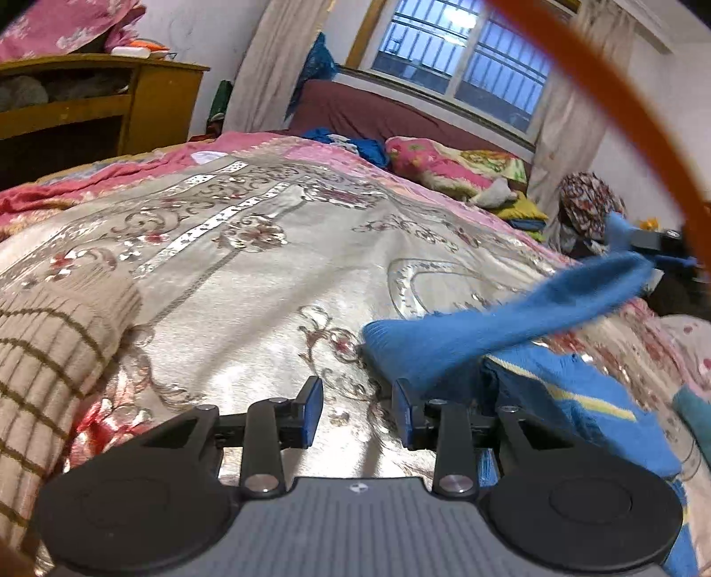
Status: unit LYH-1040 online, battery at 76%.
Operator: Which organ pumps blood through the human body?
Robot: The heart pumps blood through the human body.
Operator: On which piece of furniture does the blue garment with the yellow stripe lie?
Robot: On the bed
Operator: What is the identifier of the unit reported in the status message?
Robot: LYH-1040
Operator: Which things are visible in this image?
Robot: A bed, a patterned bedspread, blue clothing, bedding, a wooden piece of furniture, curtains, a barred window and a gripper are visible.
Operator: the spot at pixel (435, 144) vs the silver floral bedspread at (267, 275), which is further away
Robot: the spot at pixel (435, 144)
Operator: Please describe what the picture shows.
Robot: The picture shows a bedroom in which a blue garment is partly raised above a bed, viewed from behind a black and grey gripper.
